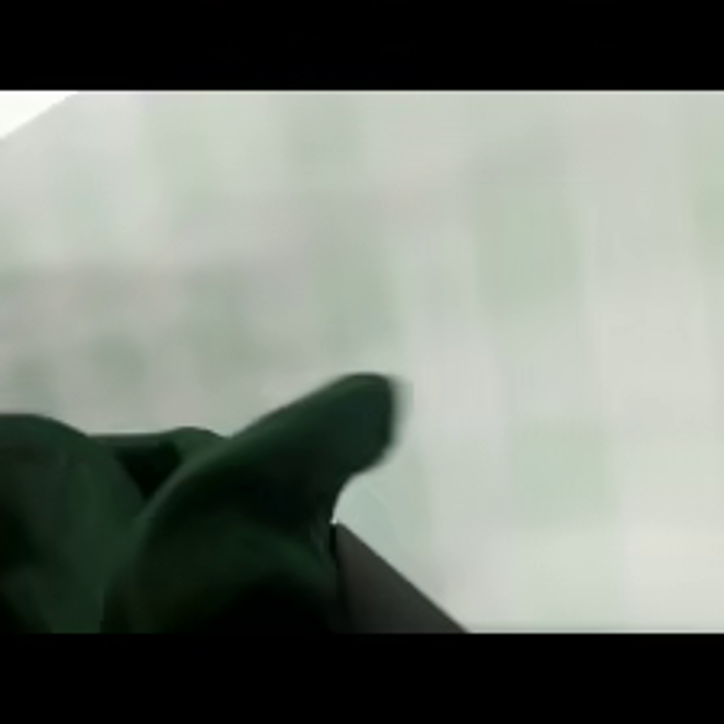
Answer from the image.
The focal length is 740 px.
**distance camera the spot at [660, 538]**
Its depth is about 288 mm.

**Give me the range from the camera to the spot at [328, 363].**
Close to 353 mm.

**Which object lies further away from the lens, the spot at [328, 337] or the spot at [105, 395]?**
The spot at [105, 395], by depth.

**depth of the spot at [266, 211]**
Maybe 349 mm.

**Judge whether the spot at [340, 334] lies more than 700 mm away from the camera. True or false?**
False

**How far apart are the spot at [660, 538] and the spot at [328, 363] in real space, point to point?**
They're about 160 mm apart.

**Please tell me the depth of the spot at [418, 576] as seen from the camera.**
349 mm or so.

